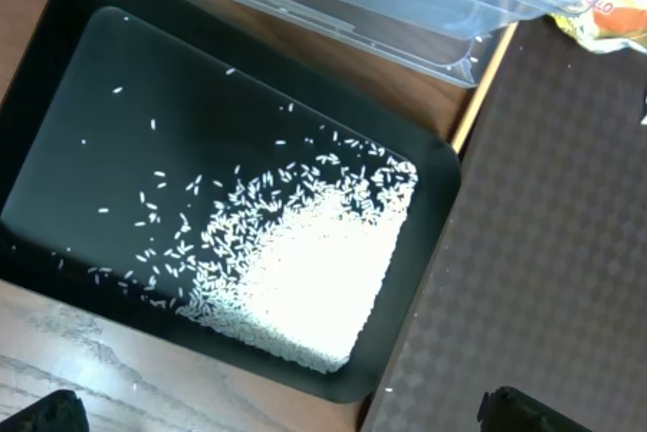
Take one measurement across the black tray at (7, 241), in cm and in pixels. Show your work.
Actual size: about 30.0 cm
Edge pixels: (3, 103), (421, 274)
Apparent size = sqrt((421 - 3)^2 + (274 - 103)^2) = 452 px
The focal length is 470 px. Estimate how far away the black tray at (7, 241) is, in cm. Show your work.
Depth = focal length * actual size / apparent size = 470 * 30.0 / 452 = 31.2 cm
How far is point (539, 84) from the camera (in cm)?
36.5
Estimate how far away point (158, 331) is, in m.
0.305
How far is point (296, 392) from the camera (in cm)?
34.0
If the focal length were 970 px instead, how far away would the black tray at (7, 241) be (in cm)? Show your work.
Depth = focal length * actual size / apparent size = 970 * 30.0 / 452 = 64.4 cm
